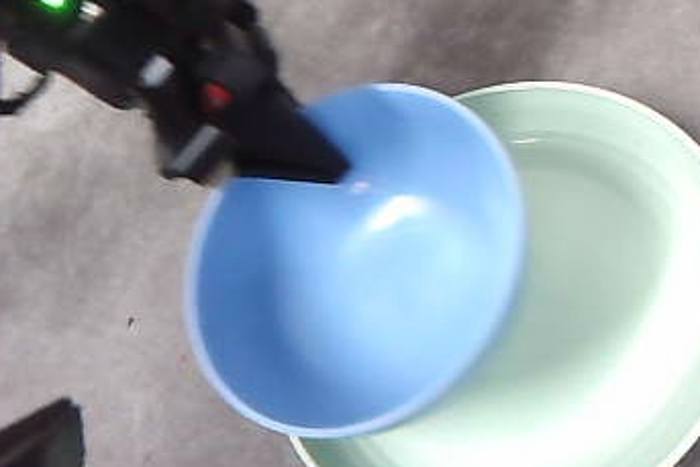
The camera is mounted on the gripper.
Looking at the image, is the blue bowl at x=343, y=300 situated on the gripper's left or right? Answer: left
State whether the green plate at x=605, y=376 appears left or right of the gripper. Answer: right
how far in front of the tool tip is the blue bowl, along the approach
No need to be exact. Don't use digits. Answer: twenty-four centimetres
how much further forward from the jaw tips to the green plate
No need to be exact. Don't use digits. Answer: twenty centimetres
